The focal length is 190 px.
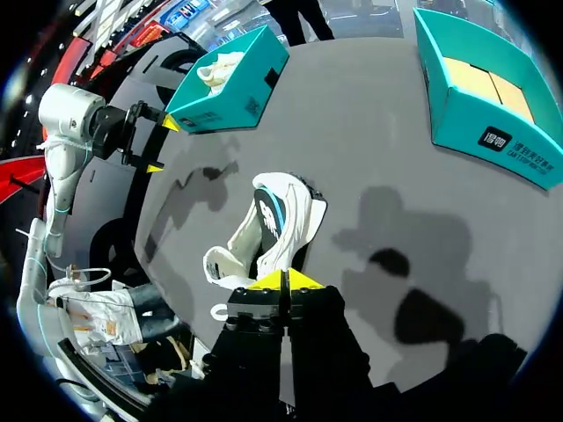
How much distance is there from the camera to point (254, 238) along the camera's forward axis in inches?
11.70

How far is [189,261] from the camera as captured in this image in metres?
0.46

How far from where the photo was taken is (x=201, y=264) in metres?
0.43

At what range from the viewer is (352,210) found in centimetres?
29.1

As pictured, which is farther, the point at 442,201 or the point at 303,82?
the point at 303,82

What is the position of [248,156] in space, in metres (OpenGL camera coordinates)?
(-0.088, 0.109, -0.429)

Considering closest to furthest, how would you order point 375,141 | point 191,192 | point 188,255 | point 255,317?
point 255,317 < point 375,141 < point 188,255 < point 191,192

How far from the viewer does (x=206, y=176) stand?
19.54 inches

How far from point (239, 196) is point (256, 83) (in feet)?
0.93

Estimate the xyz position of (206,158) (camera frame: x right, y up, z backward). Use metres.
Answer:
(-0.239, 0.133, -0.518)

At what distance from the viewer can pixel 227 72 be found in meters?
0.47

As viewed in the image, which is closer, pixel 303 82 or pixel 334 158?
pixel 334 158

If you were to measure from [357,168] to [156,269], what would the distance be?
73.9cm

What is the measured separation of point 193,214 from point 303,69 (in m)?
0.51

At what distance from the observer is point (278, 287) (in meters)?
0.09

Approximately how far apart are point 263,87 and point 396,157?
36.3 cm

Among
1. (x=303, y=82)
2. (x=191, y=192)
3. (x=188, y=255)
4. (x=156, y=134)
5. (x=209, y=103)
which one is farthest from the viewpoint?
(x=156, y=134)

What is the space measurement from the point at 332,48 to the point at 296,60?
116 millimetres

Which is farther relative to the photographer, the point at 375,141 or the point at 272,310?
the point at 375,141

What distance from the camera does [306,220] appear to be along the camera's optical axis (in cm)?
27.5

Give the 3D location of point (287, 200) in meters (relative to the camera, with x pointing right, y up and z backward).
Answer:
(0.002, 0.002, -0.240)

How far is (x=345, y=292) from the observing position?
264mm

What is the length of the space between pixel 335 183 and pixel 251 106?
275 mm
